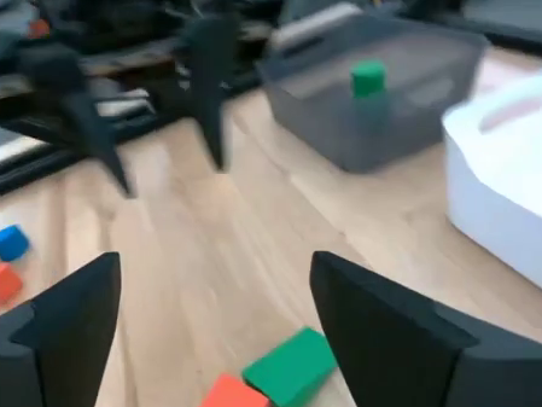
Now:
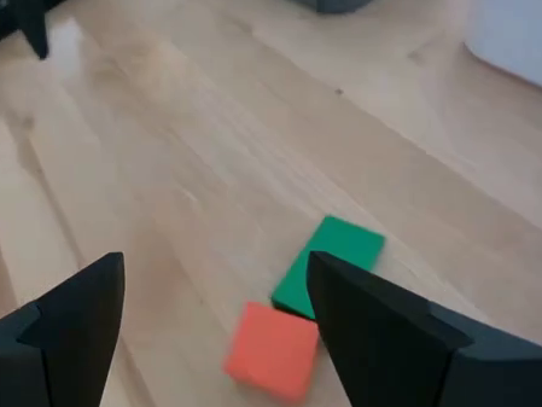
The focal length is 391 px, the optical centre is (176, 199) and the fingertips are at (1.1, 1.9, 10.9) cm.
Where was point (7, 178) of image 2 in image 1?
[86, 254]
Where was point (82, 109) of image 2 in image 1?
[152, 213]
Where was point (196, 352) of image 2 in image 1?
out of view
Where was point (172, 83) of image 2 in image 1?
[220, 206]
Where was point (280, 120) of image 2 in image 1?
[292, 247]
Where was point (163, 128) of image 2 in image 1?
[206, 239]
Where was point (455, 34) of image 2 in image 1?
[443, 206]
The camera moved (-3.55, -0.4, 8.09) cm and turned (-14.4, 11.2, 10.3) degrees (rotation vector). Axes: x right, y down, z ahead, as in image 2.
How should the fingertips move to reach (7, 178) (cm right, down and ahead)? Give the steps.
Match in image 1: (86, 254)
Lens distortion: small
Without the rotation = (86, 254) rotated by (14.4, -11.2, -10.3) degrees = (5, 179)
Parallax in x = 5 - 7 = -2 px, too small to triangulate
Depth by eye: about 28.7 cm
Right of the camera = (x - centre x) * depth / focal length = (7 - 176) * 28.7 / 391 = -12.4 cm
Down from the camera = (y - centre y) * depth / focal length = (178 - 199) * 28.7 / 391 = -1.5 cm
From the fingertips = (right, down, depth) - fingertips = (-12.4, -1.5, 28.7) - (1.1, 1.9, 10.9) = (-13.5, -3.4, 17.8) cm
If I closed now, would that point be between the fingertips? no
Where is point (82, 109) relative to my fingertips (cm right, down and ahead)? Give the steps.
Match in image 1: (152, 213)
Lens distortion: small
Without the rotation = (152, 213) rotated by (14.4, -11.2, -10.3) degrees = (66, 124)
Parallax in x = 66 - 82 = -16 px
Pixels from centre = 66 - 176 = -110 px
Depth = (focal length * move right - pixels from centre * move ahead) / parallax = (391 * (-3.55) - (-110) * 8.09) / (-16) = (-1388.05 - (-889.9)) / (-16) = -498.15 / (-16) = 31.1 cm
Right of the camera = (x - centre x) * depth / focal length = (82 - 176) * 31.1 / 391 = -7.5 cm
Down from the camera = (y - centre y) * depth / focal length = (109 - 199) * 31.1 / 391 = -7.2 cm
From the fingertips = (right, down, depth) - fingertips = (-7.5, -7.2, 31.1) - (1.1, 1.9, 10.9) = (-8.6, -9.1, 20.2) cm
If I closed now, would that point be between the fingertips? no
